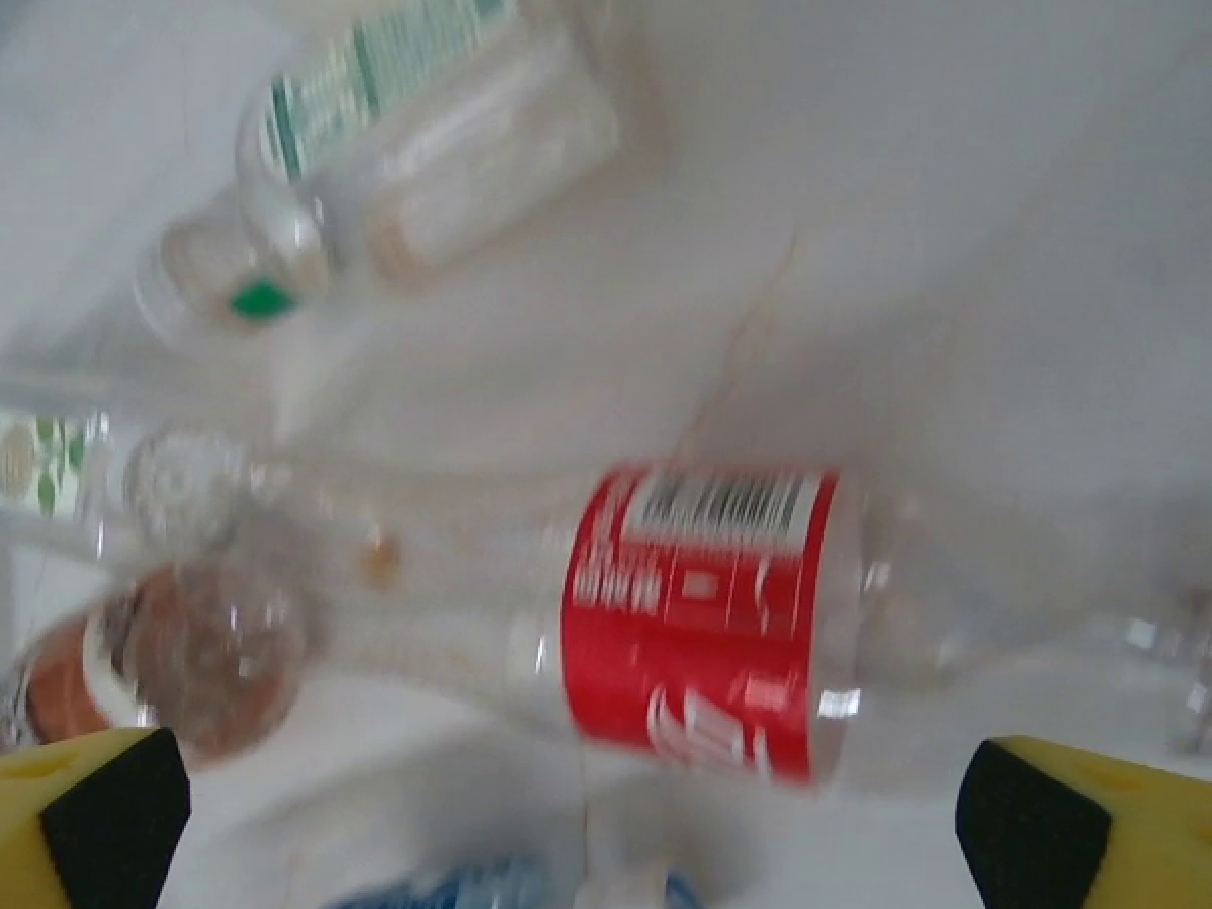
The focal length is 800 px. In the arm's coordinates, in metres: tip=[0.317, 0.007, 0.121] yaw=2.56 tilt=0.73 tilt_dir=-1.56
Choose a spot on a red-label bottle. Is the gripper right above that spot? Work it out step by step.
Red-label bottle: at (697, 618)
Where the gripper would land: (695, 713)
Gap right in the picture ≈ 0.001 m
Gap up in the picture ≈ 0.016 m
Picture right, in the arm's axes = (cos(yaw), sin(yaw)) = (cos(2.56), sin(2.56)) = (-0.836, 0.549)
Picture up, in the arm's axes = (-sin(yaw), cos(yaw)) = (-0.549, -0.836)
Move = gap right * picture right + gap up * picture up = 0.001 * (-0.836, 0.549) + 0.016 * (-0.549, -0.836) = (-0.010, -0.013) m
New position = tip + move = (0.317, 0.007) + (-0.010, -0.013) = (0.307, -0.006) m
Distance to move = sqrt((-0.010)^2 + (-0.013)^2) = 0.016 m
Lined up (within 0.02 m)? 0.016 < 0.02, so yes
